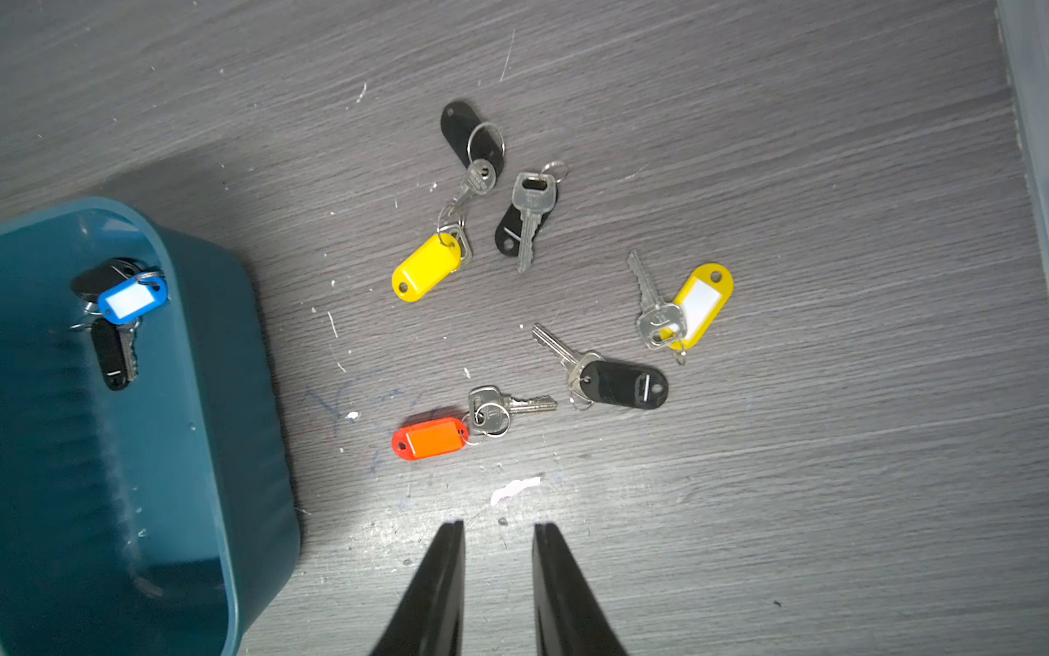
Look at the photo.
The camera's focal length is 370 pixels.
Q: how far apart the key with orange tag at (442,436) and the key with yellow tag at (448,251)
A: about 10.5cm
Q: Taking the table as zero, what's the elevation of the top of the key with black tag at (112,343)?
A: about 2.1cm
